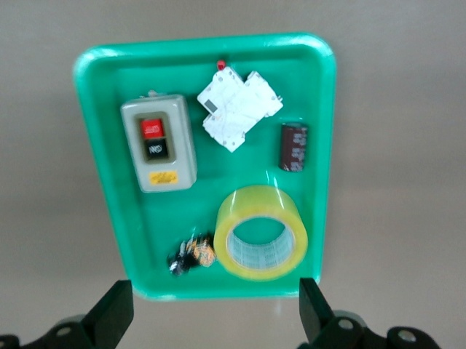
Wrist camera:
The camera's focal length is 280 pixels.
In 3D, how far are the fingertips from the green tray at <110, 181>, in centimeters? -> approx. 21.8 cm
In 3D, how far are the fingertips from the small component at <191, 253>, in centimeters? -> approx. 21.2 cm
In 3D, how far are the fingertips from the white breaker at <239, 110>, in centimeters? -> approx. 18.0 cm
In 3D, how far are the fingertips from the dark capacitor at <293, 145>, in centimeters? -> approx. 18.7 cm
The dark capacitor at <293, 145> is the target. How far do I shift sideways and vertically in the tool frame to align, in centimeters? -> right by 7.3 cm and up by 8.5 cm
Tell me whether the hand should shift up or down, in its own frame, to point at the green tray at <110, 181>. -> up
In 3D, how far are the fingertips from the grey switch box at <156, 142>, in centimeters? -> approx. 16.9 cm
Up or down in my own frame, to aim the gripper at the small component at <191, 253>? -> down
